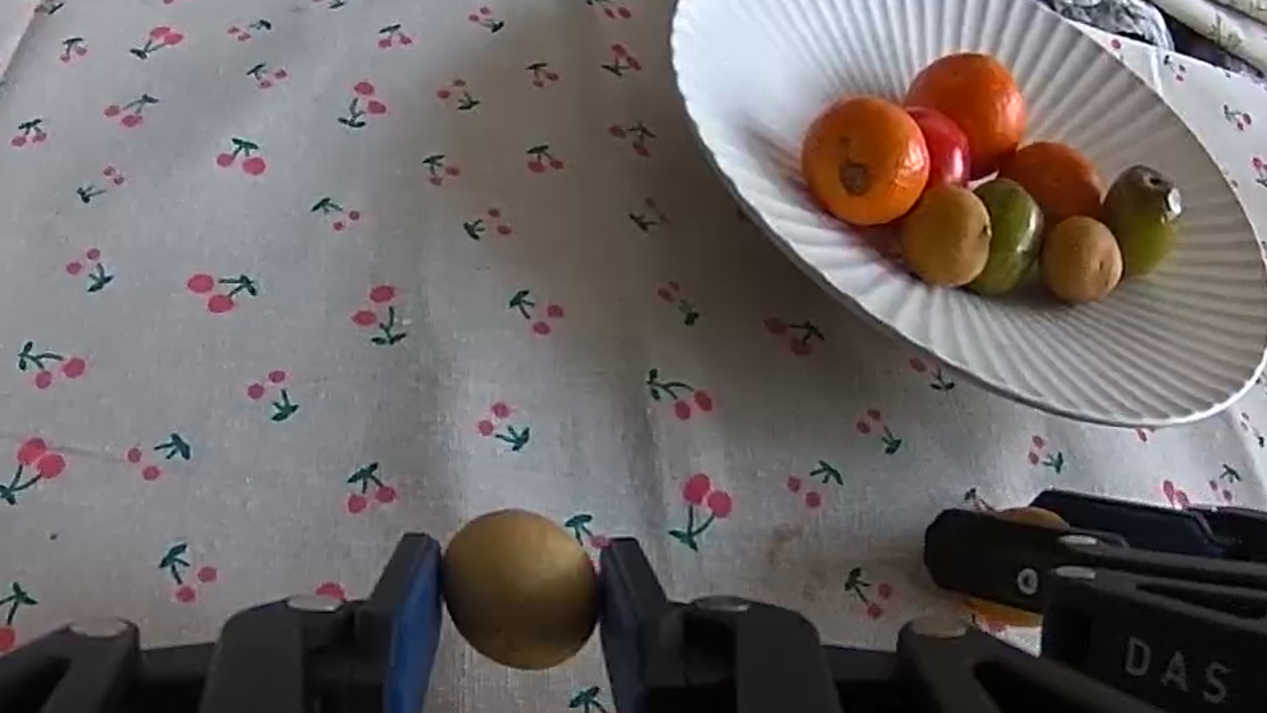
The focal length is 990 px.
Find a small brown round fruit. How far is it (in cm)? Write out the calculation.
Position in the image: (523, 599)
Edge pixels: (520, 511), (520, 668)
Size in the image = 668 - 511 = 157 px
Actual size: about 2.3 cm
Depth = focal length * actual size / size in the image = 990 * 2.3 / 157 = 14.5 cm
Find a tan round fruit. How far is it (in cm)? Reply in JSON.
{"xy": [1084, 264], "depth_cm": 25.7}
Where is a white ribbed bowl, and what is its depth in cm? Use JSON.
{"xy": [797, 23], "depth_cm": 31.5}
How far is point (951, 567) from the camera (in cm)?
20.7
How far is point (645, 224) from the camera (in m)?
0.274
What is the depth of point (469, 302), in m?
0.247
